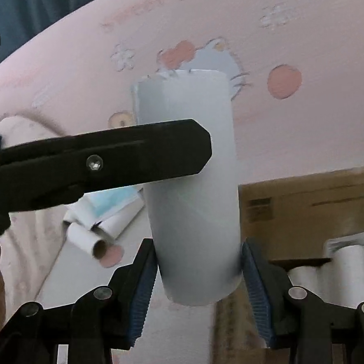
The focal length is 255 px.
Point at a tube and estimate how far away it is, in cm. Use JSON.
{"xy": [192, 197], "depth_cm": 9.5}
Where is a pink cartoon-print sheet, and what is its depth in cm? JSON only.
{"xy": [278, 24], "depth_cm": 39.8}
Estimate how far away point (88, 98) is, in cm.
53.0
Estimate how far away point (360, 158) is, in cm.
41.8
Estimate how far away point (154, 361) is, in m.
0.282
